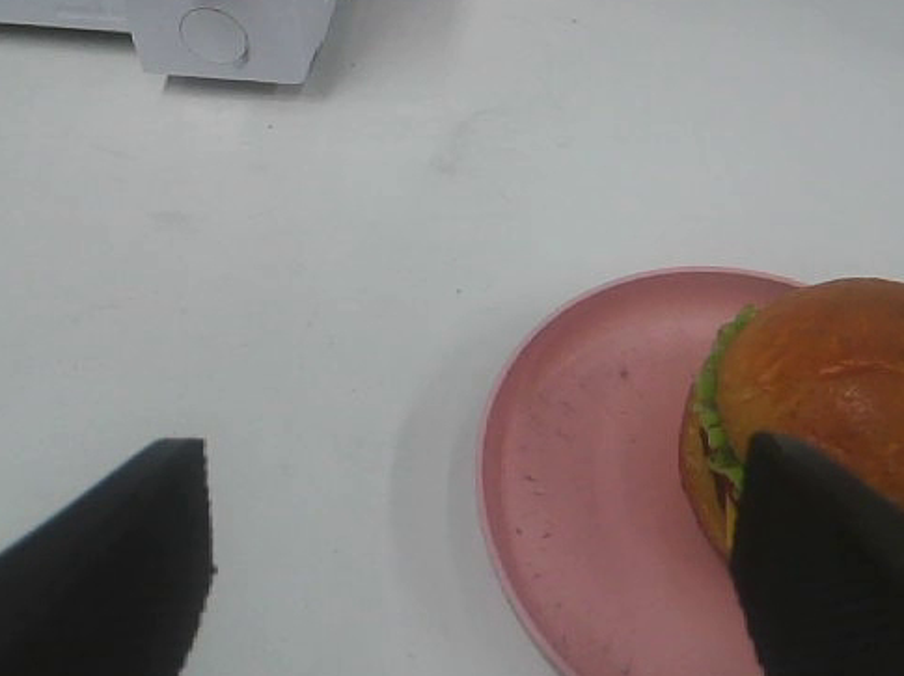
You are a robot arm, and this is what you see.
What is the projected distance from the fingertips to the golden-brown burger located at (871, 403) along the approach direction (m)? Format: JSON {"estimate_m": 0.162}
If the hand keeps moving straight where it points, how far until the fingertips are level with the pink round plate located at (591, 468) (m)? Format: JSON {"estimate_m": 0.228}
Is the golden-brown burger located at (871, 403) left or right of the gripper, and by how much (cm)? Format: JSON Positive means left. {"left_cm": -13.2}
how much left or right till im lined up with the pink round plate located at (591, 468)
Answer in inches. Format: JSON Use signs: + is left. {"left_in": -2.1}
